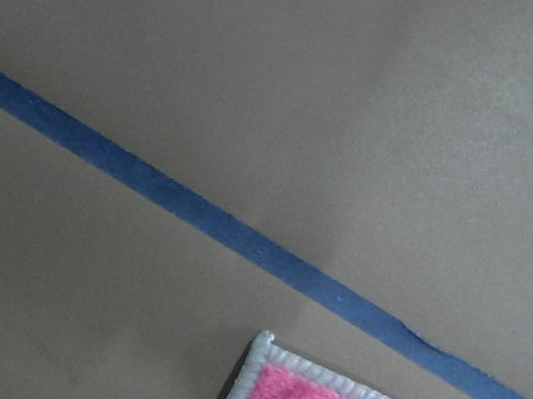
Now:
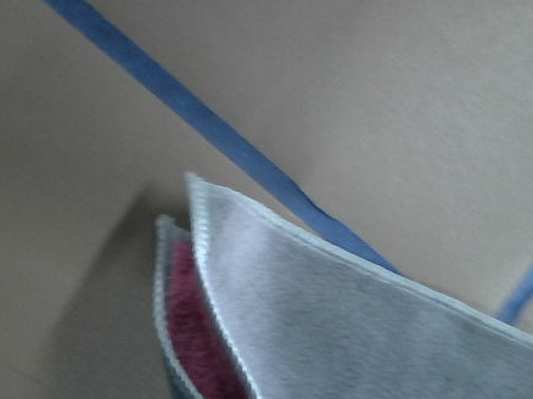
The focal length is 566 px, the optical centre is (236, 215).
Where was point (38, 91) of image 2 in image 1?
[108, 269]
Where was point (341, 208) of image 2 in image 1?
[457, 340]
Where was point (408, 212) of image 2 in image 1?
[532, 331]
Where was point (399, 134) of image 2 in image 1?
[508, 245]
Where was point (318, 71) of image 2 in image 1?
[407, 191]
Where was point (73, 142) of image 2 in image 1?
[152, 319]
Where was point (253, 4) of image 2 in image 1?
[326, 131]
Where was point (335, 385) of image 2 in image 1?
out of view
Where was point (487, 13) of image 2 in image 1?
out of view
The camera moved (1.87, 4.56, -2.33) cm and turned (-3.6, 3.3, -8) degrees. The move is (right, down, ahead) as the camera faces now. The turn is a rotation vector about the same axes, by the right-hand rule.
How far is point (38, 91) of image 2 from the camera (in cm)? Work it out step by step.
Match in image 1: (108, 269)
Lens distortion: small
With the camera's turn undone = (108, 269) rotated by (3.6, -3.3, 8) degrees = (70, 213)
Disparity in y = 213 − 91 = 122 px
Pixels from centre = 213 − 215 = -2 px
Depth = (focal length × move down − pixels from centre × move ahead) / disparity = (566 × 4.56 − (-2) × (-2.33)) / 122 = (2580.96 − 4.66) / 122 = 2576.3 / 122 = 21.1 cm
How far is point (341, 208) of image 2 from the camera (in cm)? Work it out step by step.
Match in image 1: (457, 340)
Lens distortion: small
With the camera's turn undone = (457, 340) rotated by (3.6, -3.3, 8) degrees = (401, 327)
Disparity in y = 327 − 208 = 119 px
Pixels from centre = 327 − 215 = 112 px
Depth = (focal length × move down − pixels from centre × move ahead) / disparity = (566 × 4.56 − 112 × (-2.33)) / 119 = (2580.96 − (-260.96)) / 119 = 2841.92 / 119 = 23.9 cm
